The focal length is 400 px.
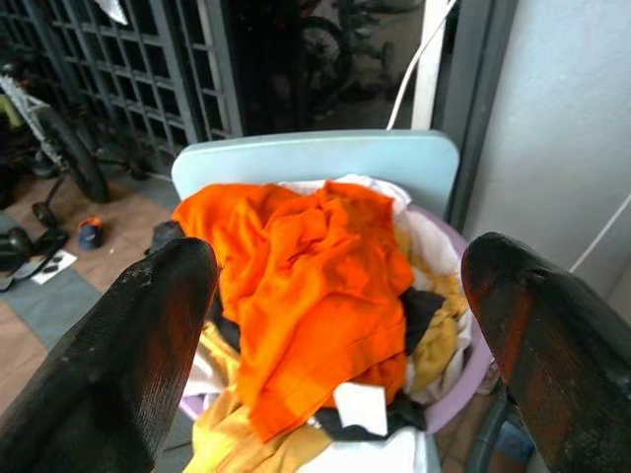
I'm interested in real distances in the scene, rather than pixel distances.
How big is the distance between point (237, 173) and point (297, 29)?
75.9 cm

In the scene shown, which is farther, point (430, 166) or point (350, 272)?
point (430, 166)

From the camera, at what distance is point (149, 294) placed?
70 millimetres

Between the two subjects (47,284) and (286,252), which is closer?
(286,252)

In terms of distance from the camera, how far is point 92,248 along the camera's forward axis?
138.5cm

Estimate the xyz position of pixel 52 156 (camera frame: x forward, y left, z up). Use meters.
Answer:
(1.466, 0.976, 0.287)

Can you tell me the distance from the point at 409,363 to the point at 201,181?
357mm

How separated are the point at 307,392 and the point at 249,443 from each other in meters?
0.051

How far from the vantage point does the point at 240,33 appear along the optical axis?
1168mm

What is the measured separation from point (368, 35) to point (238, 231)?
0.844m

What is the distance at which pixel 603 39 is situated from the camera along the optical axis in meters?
0.655

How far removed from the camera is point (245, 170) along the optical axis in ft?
1.729

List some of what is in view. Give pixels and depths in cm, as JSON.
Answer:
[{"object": "orange garment", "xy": [315, 286], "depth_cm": 29.0}]

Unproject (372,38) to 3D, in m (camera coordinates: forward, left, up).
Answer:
(1.015, -0.134, 0.496)

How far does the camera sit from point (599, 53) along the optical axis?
2.191 ft

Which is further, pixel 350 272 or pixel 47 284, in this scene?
pixel 47 284

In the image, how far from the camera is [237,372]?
0.291m

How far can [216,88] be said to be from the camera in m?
1.256
